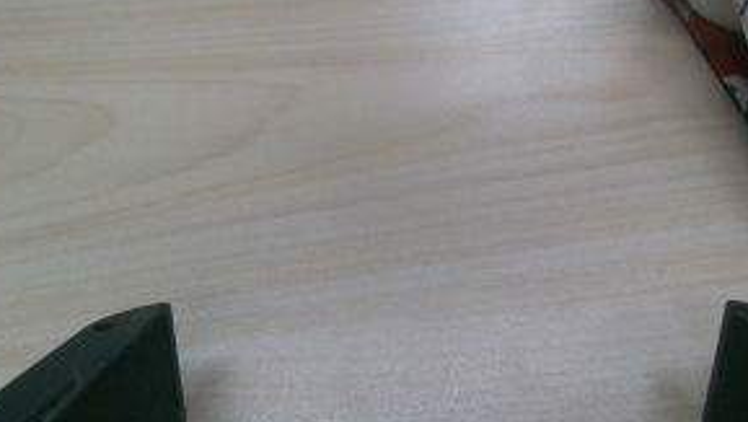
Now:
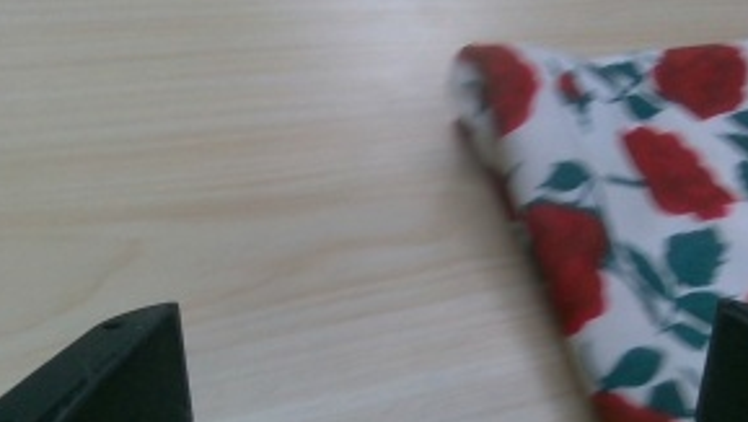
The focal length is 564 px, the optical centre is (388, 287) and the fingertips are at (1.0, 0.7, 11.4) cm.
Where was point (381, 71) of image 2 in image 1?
out of view
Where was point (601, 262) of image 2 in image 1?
out of view
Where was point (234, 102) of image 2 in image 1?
out of view
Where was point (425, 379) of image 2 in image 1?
[625, 242]
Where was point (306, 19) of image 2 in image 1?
out of view
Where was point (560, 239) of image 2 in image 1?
out of view
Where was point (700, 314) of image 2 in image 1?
out of view
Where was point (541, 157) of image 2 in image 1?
out of view
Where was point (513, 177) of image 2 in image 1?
out of view
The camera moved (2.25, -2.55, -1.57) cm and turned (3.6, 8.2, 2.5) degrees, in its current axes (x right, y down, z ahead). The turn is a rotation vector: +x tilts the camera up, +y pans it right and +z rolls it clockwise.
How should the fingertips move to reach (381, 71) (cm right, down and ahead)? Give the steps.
Same point in image 1: out of view, so can't triangulate
Depth by eye ≈ 19.5 cm
Right of the camera = (x - centre x) · depth / focal length = (381 - 388) · 19.5 / 564 = -0.2 cm
Down from the camera = (y - centre y) · depth / focal length = (71 - 287) · 19.5 / 564 = -7.5 cm
Offset = (right, down, depth) - fingertips = (-0.2, -7.5, 19.5) - (1.0, 0.7, 11.4) = (-1.2, -8.2, 8.1) cm
Between the fingers? no
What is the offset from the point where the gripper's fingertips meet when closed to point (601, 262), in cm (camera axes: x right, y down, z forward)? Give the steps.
Same point in image 1: out of view, so can't triangulate
Depth by eye ≈ 13.6 cm
Right of the camera = (x - centre x) · depth / focal length = (601 - 388) · 13.6 / 564 = 5.1 cm
Down from the camera = (y - centre y) · depth / focal length = (262 - 287) · 13.6 / 564 = -0.6 cm
Offset = (right, down, depth) - fingertips = (5.1, -0.6, 13.6) - (1.0, 0.7, 11.4) = (4.1, -1.3, 2.2) cm
Between the fingers? no
